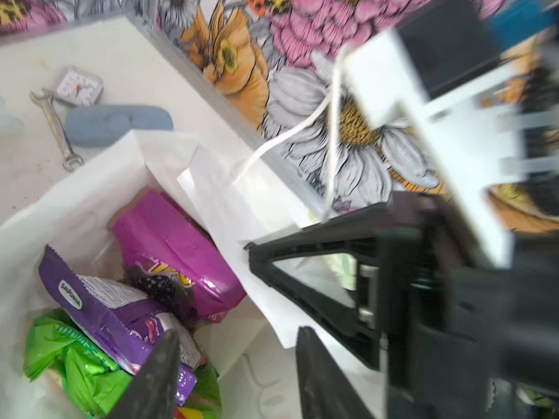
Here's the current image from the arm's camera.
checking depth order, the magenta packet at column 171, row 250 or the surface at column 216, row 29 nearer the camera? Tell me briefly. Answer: The magenta packet at column 171, row 250, I think.
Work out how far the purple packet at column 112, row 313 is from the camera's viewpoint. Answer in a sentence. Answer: It's 0.180 metres away.
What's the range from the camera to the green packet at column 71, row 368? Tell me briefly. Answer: Approximately 0.170 metres.
